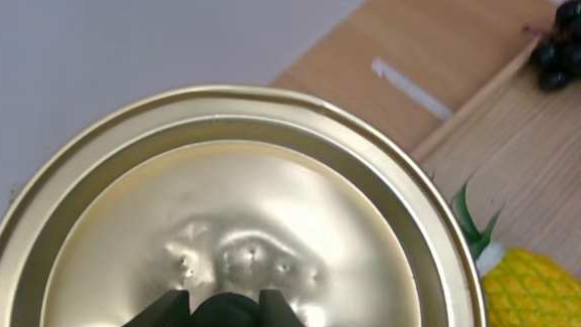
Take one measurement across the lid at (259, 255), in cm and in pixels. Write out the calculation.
Actual span ≈ 16.5 cm
Edges: (1, 226), (476, 280)
Span in pixels = √((476 − 1)² + (280 − 226)²) = 478 px
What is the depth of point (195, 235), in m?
0.15
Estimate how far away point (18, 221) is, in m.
0.14
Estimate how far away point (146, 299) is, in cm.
14.6
